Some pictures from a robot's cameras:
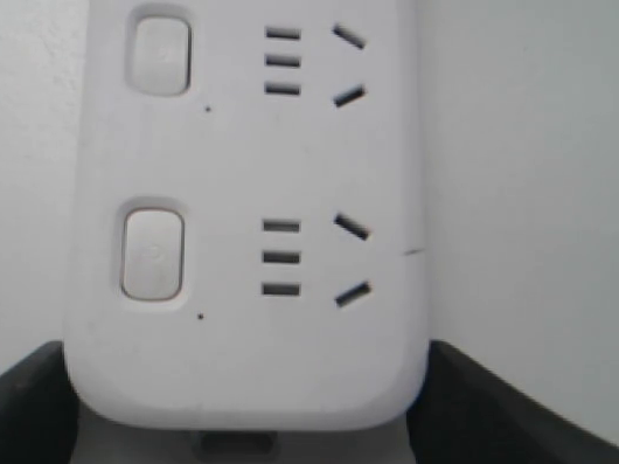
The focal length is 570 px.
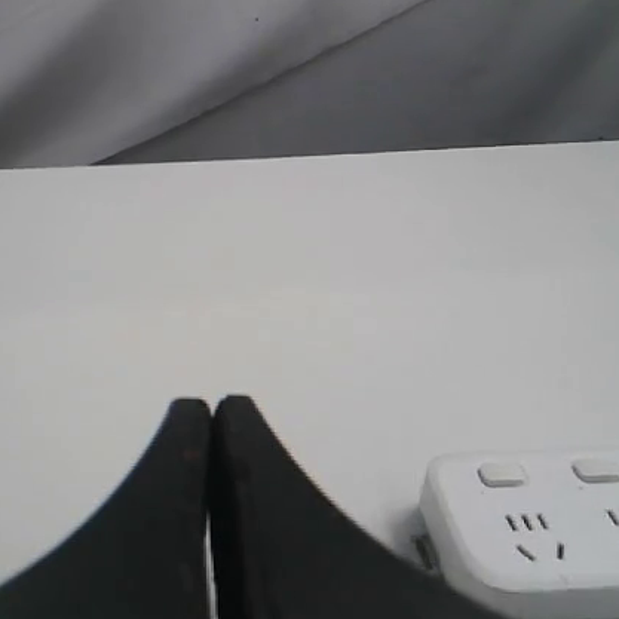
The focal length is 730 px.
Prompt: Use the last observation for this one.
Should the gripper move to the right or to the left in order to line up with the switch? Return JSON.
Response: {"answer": "right"}

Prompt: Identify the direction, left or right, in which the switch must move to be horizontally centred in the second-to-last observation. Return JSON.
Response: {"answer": "right"}

